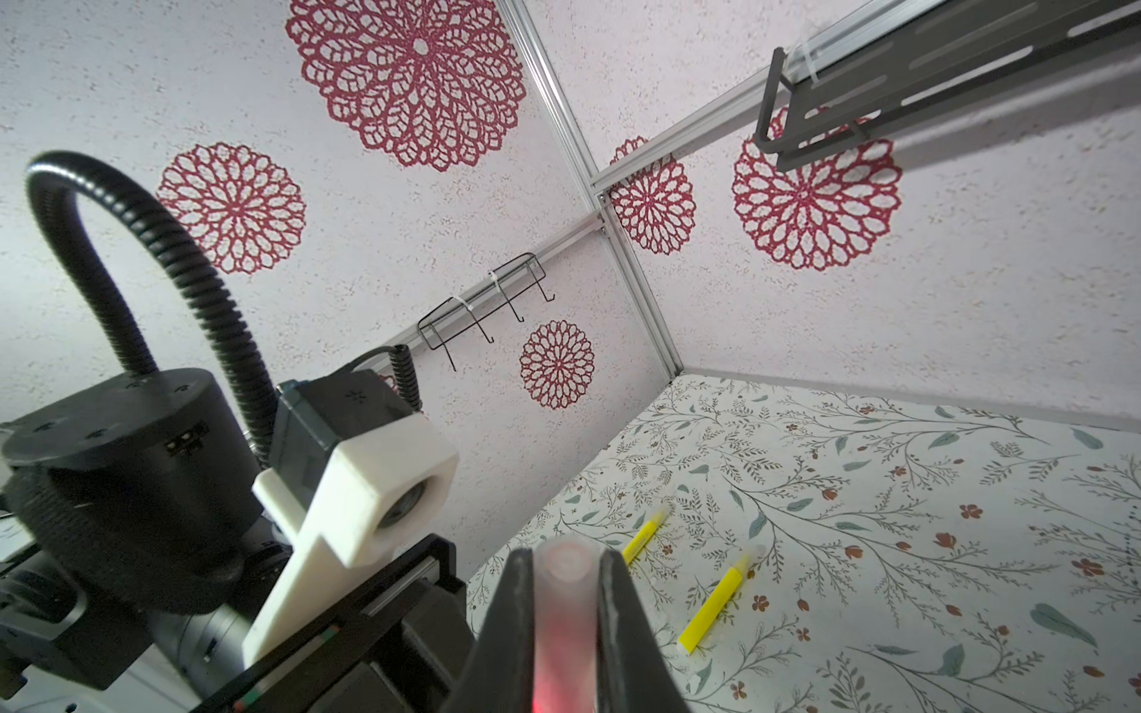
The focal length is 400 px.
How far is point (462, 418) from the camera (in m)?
0.73
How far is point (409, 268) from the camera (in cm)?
68.2
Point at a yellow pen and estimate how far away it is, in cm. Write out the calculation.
Location: (695, 632)
Edge pixels: (683, 647), (758, 546)
Size in the image = √((758 - 683)² + (647 - 546)²) = 126 px
Actual size ≈ 13.1 cm
Distance from the camera = focal length × actual size / size in the image = 400 × 13.1 / 126 = 41.6 cm
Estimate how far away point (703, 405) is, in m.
0.74
